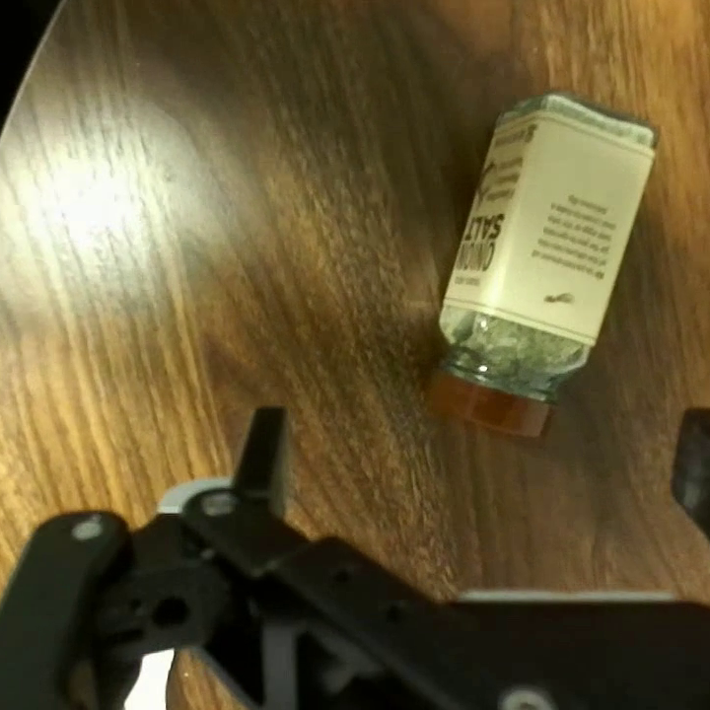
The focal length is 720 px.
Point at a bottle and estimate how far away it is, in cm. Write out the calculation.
Position in the image: (568, 161)
Endpoints: (487, 425), (586, 103)
Apparent span = √((586 - 487)² + (425 - 103)²) = 337 px
Actual span ≈ 10.4 cm
Distance = focal length · actual span / apparent span = 720 · 10.4 / 337 = 22.2 cm
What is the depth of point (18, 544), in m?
0.246
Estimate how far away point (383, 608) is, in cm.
8.5
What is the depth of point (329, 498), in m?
0.266
